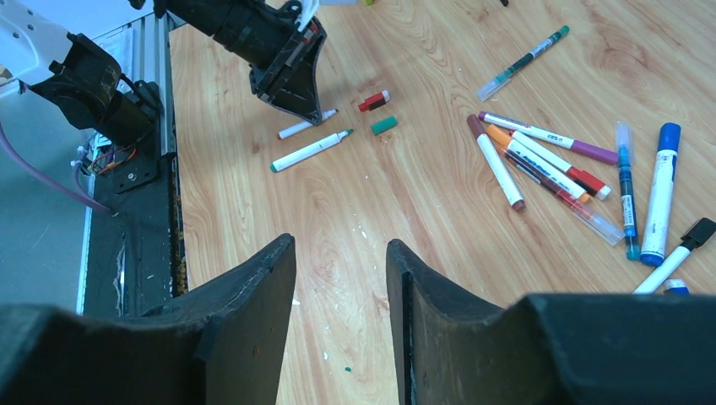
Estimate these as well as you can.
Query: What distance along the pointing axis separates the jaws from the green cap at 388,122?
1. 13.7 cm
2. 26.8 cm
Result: 2. 26.8 cm
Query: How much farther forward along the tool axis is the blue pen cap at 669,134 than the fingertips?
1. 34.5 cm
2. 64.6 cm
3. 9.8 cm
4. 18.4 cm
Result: 4. 18.4 cm
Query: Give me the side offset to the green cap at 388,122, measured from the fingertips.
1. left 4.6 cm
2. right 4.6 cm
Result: 2. right 4.6 cm
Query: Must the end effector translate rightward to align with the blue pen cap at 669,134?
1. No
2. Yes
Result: 2. Yes
